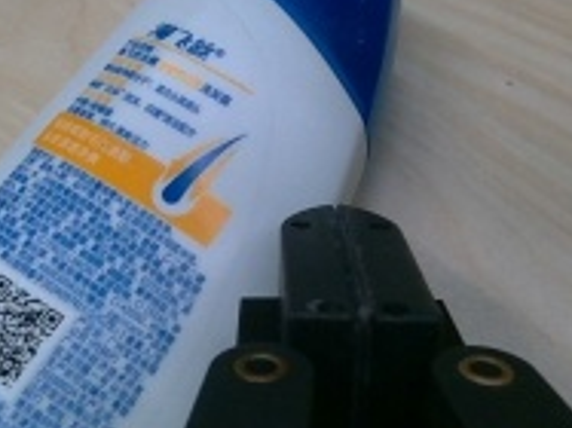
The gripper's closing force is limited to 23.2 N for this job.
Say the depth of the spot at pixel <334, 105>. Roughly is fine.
119 millimetres
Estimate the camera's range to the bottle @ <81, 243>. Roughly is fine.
99 millimetres
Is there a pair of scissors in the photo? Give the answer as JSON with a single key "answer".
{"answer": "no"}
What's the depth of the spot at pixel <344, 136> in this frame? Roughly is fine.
115 millimetres
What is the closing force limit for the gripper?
23.2 N
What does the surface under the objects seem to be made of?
It seems to be made of light-coloured wood.
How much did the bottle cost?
Can't tell from the photo.
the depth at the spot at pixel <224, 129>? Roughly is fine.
109 millimetres
